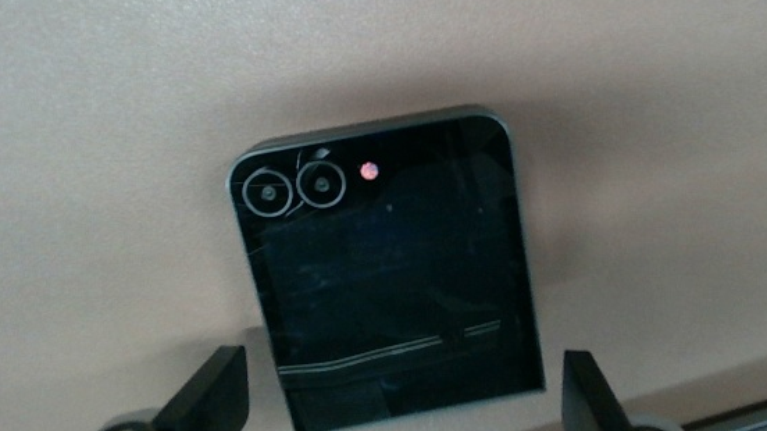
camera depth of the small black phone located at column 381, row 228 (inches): 5.3
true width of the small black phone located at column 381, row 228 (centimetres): 6.9
